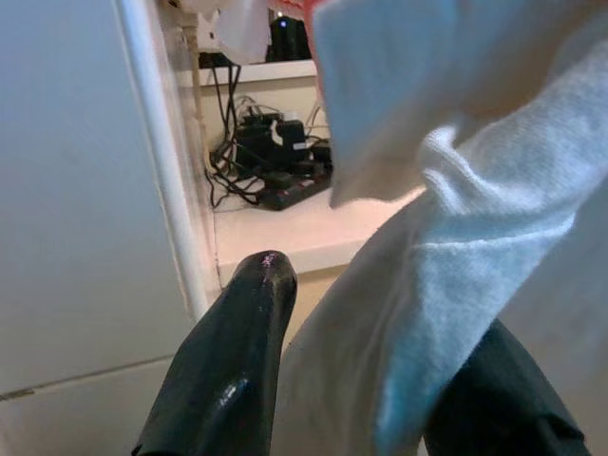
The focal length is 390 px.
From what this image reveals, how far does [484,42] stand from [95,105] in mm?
170

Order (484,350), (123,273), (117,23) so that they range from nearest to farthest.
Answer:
1. (484,350)
2. (117,23)
3. (123,273)

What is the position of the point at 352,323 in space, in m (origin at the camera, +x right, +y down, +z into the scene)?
(0.010, 0.020, 0.081)

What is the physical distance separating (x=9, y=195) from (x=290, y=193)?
1.597 feet

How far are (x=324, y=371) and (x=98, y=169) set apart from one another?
0.159 m

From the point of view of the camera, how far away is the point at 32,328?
0.209 m

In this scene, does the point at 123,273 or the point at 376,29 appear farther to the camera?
the point at 123,273

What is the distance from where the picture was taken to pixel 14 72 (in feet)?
0.548

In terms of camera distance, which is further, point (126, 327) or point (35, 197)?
point (126, 327)

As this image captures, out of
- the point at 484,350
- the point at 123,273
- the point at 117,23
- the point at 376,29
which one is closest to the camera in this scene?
the point at 484,350

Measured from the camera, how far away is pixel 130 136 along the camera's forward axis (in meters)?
0.188

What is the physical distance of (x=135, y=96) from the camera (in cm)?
18.3

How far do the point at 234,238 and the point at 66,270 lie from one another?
349 mm

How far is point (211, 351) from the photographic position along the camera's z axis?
0.062 meters

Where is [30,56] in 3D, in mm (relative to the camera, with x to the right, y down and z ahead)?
(-120, -75, 166)

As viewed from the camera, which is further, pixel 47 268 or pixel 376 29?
pixel 47 268

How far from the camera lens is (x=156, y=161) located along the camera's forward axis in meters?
0.196

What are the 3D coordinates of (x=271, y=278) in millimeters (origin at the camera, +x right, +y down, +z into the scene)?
(-8, 11, 82)

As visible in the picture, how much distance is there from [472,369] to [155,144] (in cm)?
18.0

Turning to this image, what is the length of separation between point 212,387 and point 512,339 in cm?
4.9

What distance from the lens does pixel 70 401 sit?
23.3cm

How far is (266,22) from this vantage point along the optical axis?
0.307 metres

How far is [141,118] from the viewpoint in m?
0.187
